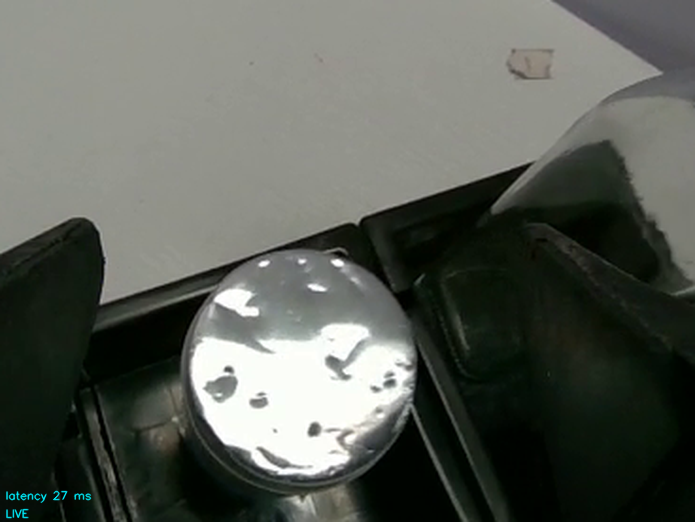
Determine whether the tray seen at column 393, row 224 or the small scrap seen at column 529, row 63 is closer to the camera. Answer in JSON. {"value": "tray"}
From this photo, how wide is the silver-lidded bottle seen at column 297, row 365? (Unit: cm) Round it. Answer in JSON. {"value_cm": 6}
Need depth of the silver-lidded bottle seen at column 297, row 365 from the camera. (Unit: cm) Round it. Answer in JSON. {"value_cm": 18}
